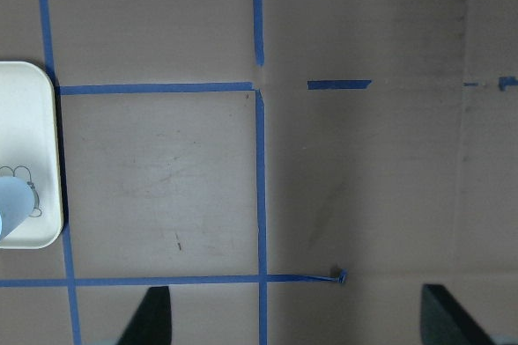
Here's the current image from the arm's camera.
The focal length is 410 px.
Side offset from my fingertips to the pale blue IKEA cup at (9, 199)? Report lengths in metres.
left 0.288

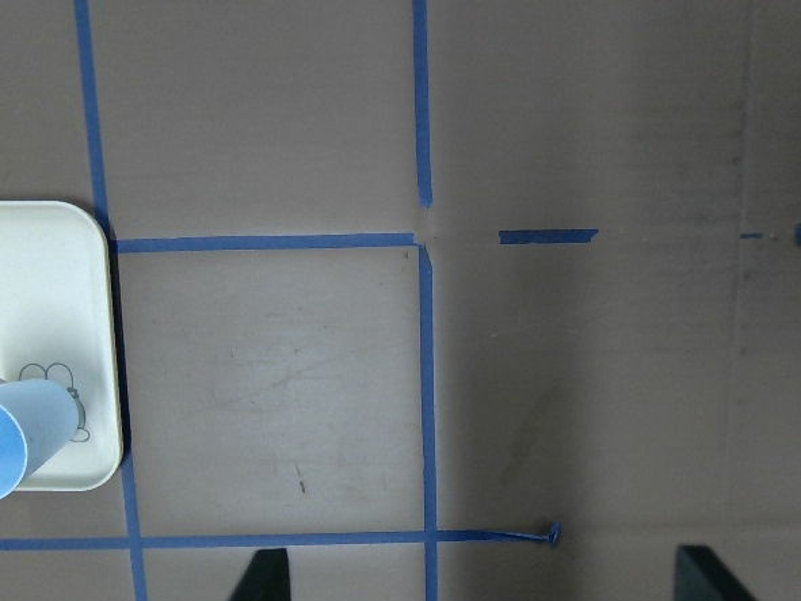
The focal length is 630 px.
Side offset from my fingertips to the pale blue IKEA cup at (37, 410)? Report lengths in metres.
left 0.289

